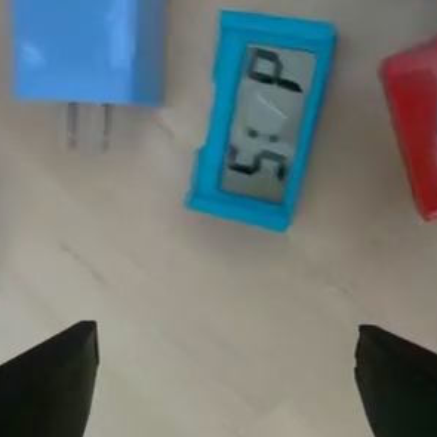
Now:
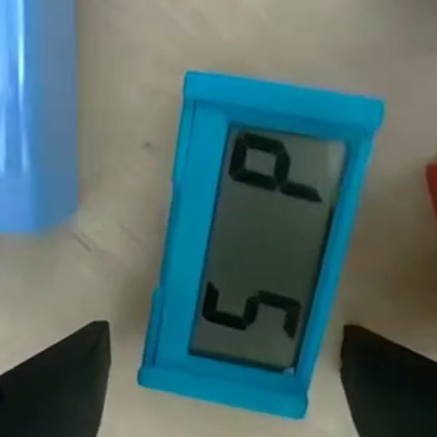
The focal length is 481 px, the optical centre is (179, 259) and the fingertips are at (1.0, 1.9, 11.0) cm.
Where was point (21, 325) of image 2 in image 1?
[123, 179]
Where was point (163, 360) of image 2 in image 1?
[202, 193]
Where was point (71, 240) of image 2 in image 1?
[158, 128]
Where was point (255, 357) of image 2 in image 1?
[260, 196]
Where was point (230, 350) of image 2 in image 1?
[244, 191]
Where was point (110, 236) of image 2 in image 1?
[184, 125]
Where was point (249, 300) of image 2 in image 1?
[256, 156]
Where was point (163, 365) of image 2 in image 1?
[202, 196]
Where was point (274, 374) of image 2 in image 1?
[271, 205]
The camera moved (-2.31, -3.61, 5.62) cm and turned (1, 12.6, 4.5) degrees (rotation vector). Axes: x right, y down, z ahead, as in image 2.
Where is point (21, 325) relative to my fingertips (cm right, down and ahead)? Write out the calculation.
Match in image 1: (123, 179)
Lens distortion: small
Without the rotation = (123, 179) rotated by (-1, -12.6, -4.5) degrees = (5, 193)
Shift in y = 193 - 325 = -132 px
Pixels from centre = 193 - 259 = -66 px
Depth = (focal length * move down - pixels from centre * move ahead) / shift = (481 * (-3.61) - (-66) * 5.62) / (-132) = (-1736.41 - (-370.92)) / (-132) = -1365.49 / (-132) = 10.3 cm
Right of the camera = (x - centre x) * depth / focal length = (21 - 179) * 10.3 / 481 = -3.4 cm
Down from the camera = (y - centre y) * depth / focal length = (325 - 259) * 10.3 / 481 = 1.4 cm
From the fingertips = (right, down, depth) - fingertips = (-3.4, 1.4, 10.3) - (1.0, 1.9, 11.0) = (-4.4, -0.5, -0.7) cm
If I closed now, would that point be between the fingertips? maybe
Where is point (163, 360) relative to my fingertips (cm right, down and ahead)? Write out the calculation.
Match in image 1: (202, 193)
Lens distortion: small
Without the rotation = (202, 193) rotated by (-1, -12.6, -4.5) degrees = (91, 203)
Shift in y = 203 - 360 = -157 px
Pixels from centre = 203 - 259 = -56 px
Depth = (focal length * move down - pixels from centre * move ahead) / shift = (481 * (-3.61) - (-56) * 5.62) / (-157) = (-1736.41 - (-314.72)) / (-157) = -1421.69 / (-157) = 9.1 cm
Right of the camera = (x - centre x) * depth / focal length = (163 - 179) * 9.1 / 481 = -0.3 cm
Down from the camera = (y - centre y) * depth / focal length = (360 - 259) * 9.1 / 481 = 1.9 cm
From the fingertips = (right, down, depth) - fingertips = (-0.3, 1.9, 9.1) - (1.0, 1.9, 11.0) = (-1.3, 0.0, -1.9) cm
If I closed now, would that point be between the fingertips? yes
